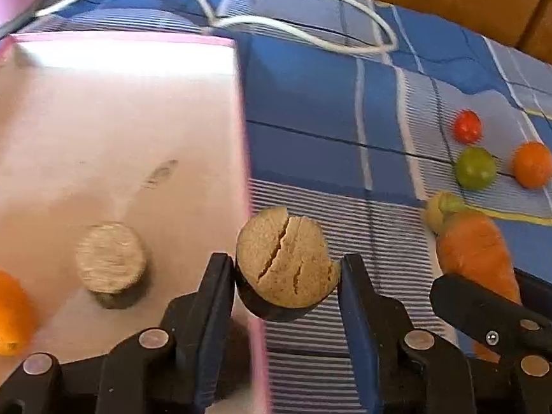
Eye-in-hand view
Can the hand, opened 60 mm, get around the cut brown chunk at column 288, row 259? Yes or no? Yes
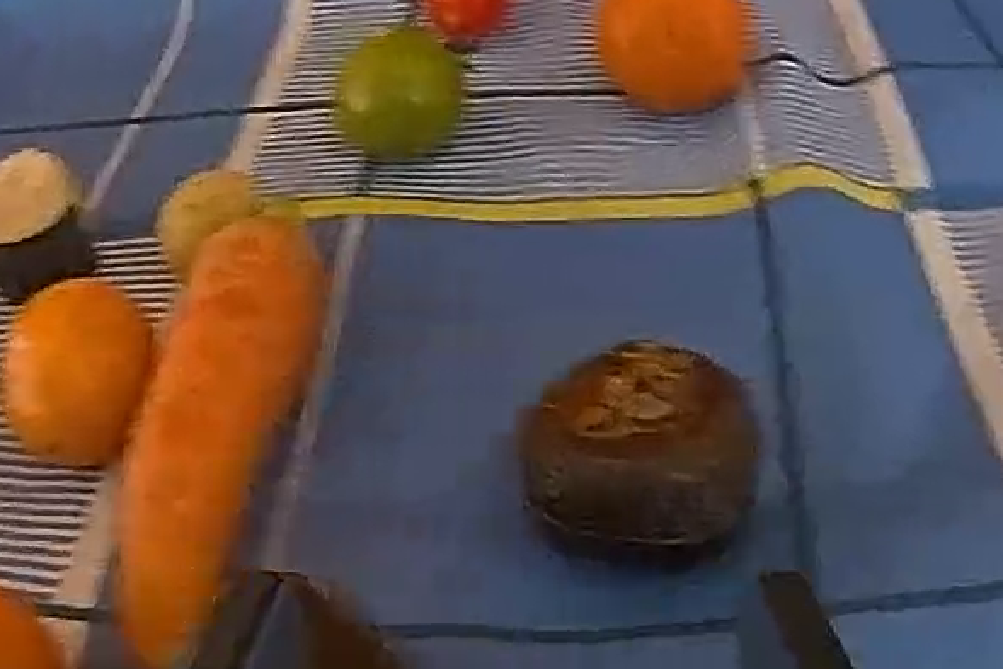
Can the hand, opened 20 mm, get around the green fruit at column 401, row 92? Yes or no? No
